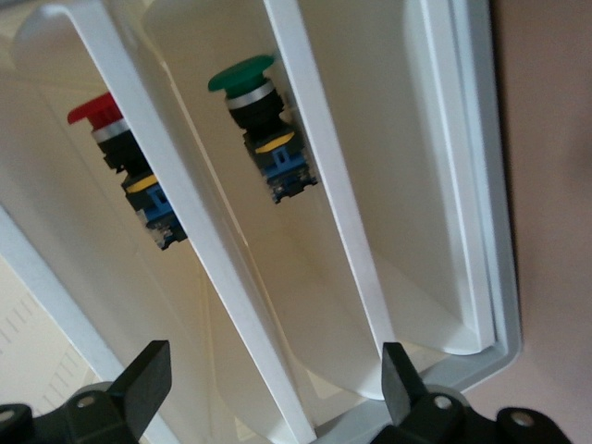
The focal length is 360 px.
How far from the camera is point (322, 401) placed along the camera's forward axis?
0.820 feet

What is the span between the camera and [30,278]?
14.1cm

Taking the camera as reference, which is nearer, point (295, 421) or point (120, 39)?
point (120, 39)

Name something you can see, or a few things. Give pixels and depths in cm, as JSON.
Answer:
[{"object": "red-capped button", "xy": [97, 115], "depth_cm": 15.6}, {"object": "green-capped button", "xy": [243, 80], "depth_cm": 18.4}]

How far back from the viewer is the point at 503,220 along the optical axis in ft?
0.643

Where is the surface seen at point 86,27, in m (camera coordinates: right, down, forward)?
(-0.071, -0.066, 0.119)

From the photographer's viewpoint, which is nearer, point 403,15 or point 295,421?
point 403,15

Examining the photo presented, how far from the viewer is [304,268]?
41.0 cm

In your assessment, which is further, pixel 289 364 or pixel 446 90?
pixel 289 364

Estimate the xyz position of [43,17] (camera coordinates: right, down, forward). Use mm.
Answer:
(-87, -71, 122)

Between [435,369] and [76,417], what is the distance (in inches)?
8.56

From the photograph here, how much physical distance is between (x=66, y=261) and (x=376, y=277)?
5.78 inches

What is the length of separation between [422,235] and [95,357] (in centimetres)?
21.3

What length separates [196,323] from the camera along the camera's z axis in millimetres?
331

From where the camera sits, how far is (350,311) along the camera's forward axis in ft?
1.013

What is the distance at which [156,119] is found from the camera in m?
0.133

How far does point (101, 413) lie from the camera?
3.86 inches

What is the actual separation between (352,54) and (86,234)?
0.198m
